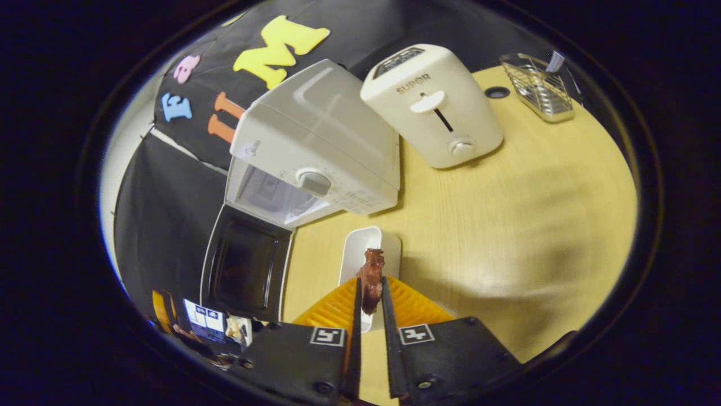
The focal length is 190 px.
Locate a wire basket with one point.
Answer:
(538,84)

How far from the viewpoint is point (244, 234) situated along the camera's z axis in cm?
44.0

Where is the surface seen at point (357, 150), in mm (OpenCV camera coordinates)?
(-6, -83, 224)

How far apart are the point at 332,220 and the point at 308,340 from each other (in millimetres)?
359

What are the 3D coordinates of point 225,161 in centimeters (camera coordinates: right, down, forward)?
(-70.2, -26.3, 70.3)

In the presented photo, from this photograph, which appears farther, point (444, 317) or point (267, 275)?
point (267, 275)

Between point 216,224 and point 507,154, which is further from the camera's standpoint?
point 216,224

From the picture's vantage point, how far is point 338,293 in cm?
11.3

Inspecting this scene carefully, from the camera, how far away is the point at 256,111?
0.133 metres

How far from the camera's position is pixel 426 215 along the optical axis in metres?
0.234

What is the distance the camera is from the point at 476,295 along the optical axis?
13.9cm

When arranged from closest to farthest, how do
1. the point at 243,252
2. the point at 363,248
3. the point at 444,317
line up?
the point at 444,317 → the point at 363,248 → the point at 243,252

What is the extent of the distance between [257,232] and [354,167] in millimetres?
426

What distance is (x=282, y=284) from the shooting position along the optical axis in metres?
0.455

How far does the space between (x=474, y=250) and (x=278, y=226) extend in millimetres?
525

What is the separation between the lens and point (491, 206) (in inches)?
6.68

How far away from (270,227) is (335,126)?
431 mm

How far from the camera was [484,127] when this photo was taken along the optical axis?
0.494 ft

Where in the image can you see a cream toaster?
[436,107]

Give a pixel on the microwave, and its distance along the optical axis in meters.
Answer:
(321, 146), 0.183 meters

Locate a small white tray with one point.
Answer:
(360, 248)
